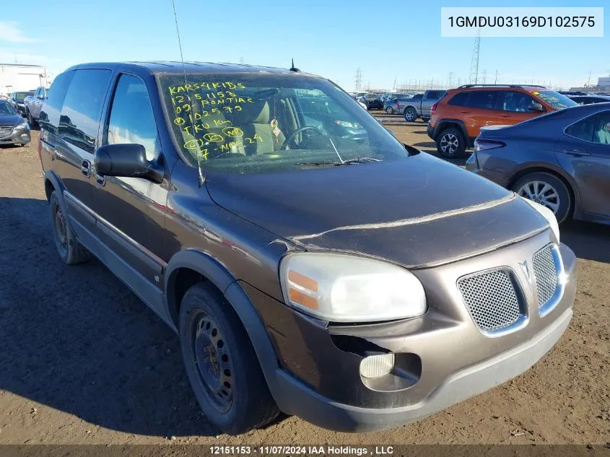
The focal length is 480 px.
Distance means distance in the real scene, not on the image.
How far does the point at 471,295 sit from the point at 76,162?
3435 millimetres

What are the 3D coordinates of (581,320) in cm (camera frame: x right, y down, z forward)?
(209, 70, 362)

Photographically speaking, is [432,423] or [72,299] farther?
[72,299]

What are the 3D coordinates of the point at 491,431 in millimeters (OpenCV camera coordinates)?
(972, 1054, 2488)

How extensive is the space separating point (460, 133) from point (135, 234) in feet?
35.2

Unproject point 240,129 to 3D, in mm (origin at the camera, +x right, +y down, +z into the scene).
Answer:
(-401, -610, 2951)

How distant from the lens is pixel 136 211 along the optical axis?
9.95ft

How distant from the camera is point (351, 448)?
7.86ft

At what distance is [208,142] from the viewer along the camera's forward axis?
279cm

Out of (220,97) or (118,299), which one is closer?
(220,97)

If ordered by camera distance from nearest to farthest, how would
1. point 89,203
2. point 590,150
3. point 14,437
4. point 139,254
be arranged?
point 14,437 < point 139,254 < point 89,203 < point 590,150

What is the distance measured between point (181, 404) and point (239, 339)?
852 millimetres

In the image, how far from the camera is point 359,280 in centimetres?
187

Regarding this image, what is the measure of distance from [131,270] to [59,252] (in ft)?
7.13

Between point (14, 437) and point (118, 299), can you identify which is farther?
point (118, 299)

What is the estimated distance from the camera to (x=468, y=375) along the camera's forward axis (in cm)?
192

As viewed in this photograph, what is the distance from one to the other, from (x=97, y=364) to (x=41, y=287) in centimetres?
159

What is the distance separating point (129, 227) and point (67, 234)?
74.0 inches

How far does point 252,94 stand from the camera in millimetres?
3189

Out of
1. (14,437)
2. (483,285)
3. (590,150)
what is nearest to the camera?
(483,285)

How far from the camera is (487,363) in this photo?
1.97 m

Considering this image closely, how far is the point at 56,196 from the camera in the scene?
464 cm

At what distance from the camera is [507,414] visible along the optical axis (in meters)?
2.61
